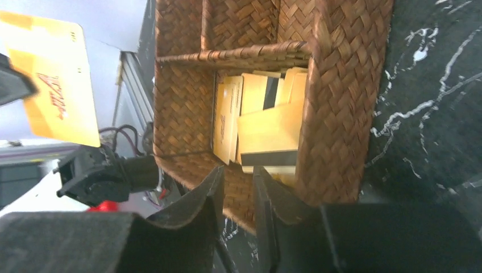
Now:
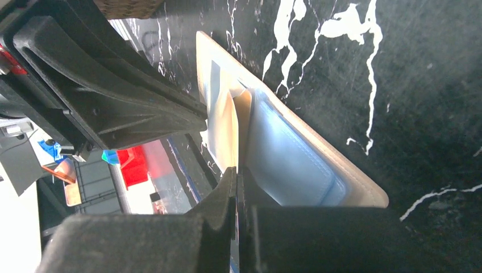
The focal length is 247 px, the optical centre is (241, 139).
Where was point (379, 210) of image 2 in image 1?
on the gripper
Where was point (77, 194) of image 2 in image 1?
out of view
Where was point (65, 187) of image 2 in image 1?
out of view
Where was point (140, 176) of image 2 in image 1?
hidden
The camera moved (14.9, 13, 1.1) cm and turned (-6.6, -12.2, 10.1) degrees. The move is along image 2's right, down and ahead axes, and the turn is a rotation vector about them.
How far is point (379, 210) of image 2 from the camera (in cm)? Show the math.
Same point in image 1: it moves with the camera, so can't triangulate
Estimated depth ≈ 3.3 cm
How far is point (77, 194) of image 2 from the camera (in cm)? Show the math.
Same point in image 1: out of view, so can't triangulate
Estimated depth ≈ 226.8 cm
